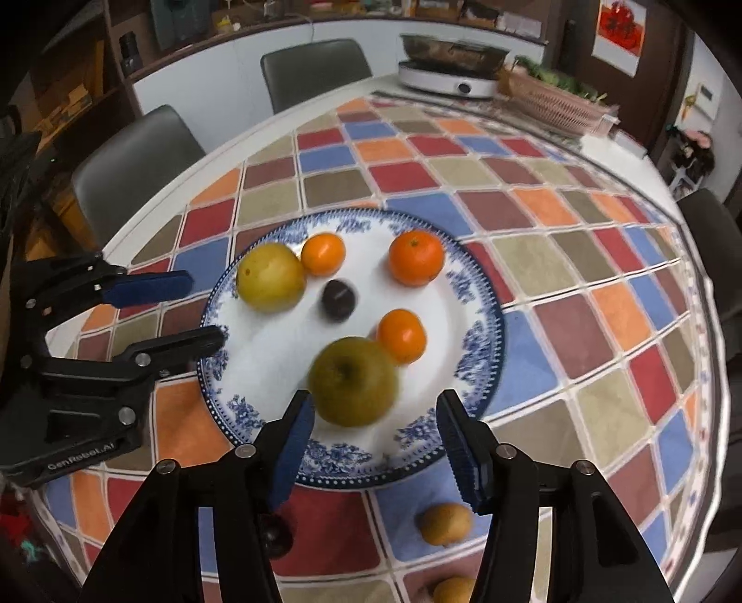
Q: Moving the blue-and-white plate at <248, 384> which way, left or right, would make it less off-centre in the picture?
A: right
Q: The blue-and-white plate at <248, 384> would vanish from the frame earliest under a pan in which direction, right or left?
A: right
